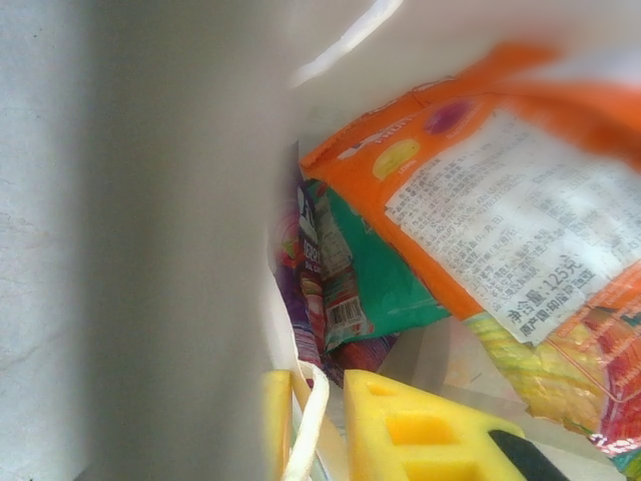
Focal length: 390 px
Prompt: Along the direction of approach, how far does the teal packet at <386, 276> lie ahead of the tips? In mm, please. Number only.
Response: 156

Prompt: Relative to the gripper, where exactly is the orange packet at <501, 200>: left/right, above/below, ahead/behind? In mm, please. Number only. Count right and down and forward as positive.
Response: +49, -36, +31

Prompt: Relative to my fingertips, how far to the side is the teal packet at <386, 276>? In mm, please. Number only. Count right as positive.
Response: +47

